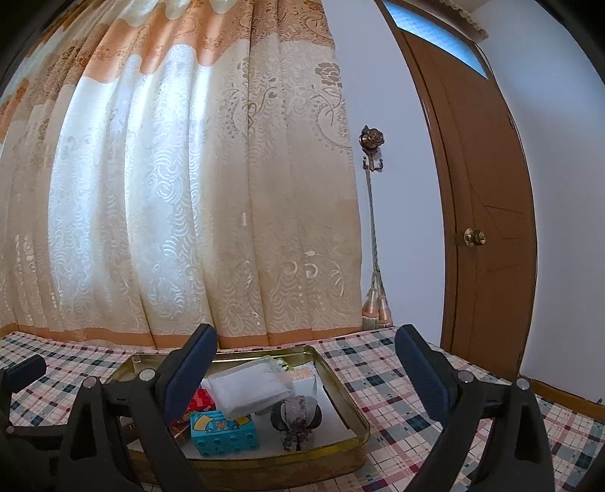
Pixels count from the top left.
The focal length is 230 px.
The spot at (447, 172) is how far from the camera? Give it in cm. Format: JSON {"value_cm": 60.9}
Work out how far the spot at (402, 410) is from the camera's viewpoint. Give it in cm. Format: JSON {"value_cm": 22.0}
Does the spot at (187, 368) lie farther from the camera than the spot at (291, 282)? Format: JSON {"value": false}
